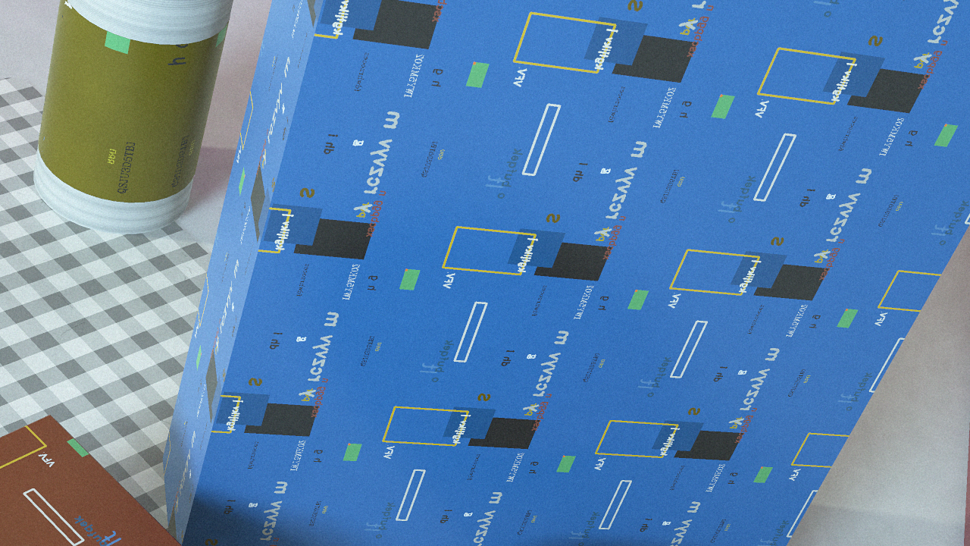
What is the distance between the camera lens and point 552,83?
437 mm

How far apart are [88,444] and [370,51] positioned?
0.21 meters

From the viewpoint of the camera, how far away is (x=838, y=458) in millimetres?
668

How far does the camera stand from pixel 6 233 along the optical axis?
0.63 metres

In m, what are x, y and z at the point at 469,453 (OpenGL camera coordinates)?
(-0.005, -0.053, -0.521)

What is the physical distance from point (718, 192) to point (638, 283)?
0.117 ft

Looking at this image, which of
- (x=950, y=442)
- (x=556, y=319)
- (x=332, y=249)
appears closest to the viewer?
(x=332, y=249)

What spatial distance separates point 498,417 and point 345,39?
14.2 centimetres

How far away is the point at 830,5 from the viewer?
438 mm

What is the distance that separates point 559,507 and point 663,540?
0.04 metres

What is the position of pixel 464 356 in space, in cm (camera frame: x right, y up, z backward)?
(-0.6, -2.3, -49.4)

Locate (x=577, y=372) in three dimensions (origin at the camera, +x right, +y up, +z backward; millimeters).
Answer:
(26, -29, -507)

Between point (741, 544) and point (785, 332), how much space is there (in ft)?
0.31

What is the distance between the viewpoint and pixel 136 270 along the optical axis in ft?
2.09

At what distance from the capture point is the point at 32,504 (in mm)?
473

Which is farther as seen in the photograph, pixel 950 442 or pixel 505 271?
pixel 950 442

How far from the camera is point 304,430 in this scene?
50.1 cm

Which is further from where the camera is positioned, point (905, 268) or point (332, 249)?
point (905, 268)

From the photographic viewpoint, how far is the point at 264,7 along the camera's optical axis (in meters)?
0.80

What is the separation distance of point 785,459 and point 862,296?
0.07m

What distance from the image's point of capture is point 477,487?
531 millimetres

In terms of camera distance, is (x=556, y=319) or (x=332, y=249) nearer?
(x=332, y=249)

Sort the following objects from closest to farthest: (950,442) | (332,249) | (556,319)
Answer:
(332,249) < (556,319) < (950,442)
